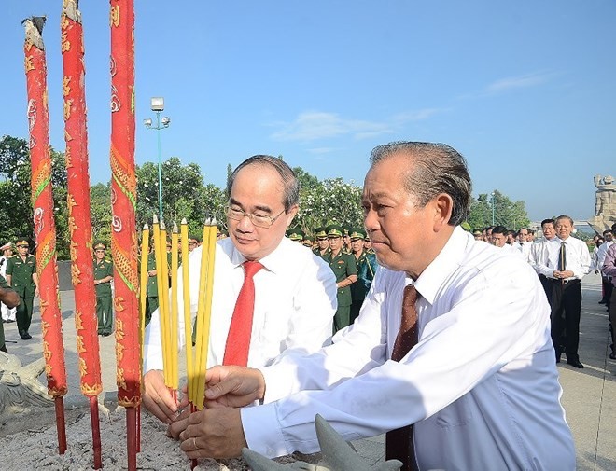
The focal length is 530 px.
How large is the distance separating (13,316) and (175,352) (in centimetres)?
1277

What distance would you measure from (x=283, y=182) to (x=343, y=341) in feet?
2.23

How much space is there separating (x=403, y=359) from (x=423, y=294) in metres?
0.28

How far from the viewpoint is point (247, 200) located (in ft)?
6.85

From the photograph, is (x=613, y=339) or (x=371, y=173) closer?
(x=371, y=173)

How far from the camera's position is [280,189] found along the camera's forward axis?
2135 mm

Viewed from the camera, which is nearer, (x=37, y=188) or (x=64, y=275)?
(x=37, y=188)

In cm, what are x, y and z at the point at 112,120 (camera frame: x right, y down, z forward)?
(-51, -30, 137)

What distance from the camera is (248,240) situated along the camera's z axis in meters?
2.19

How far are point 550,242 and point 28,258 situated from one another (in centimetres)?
948

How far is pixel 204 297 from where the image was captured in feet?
4.94

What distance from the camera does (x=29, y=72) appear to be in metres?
1.60

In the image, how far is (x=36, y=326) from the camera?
11523 millimetres

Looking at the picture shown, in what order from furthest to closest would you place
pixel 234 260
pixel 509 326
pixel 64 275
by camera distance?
1. pixel 64 275
2. pixel 234 260
3. pixel 509 326

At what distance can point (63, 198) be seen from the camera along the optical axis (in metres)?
5.97

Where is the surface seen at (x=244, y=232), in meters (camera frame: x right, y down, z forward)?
(-0.26, -0.01, 2.16)

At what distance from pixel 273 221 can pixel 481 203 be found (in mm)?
66205

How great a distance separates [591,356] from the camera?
7469mm

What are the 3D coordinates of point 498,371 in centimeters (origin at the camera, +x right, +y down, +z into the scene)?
(54, 39, 151)

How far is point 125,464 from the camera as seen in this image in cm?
165

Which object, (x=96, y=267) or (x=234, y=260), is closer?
(x=234, y=260)

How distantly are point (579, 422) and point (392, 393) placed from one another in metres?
4.29

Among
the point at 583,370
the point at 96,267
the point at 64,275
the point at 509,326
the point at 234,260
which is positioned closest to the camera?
the point at 509,326
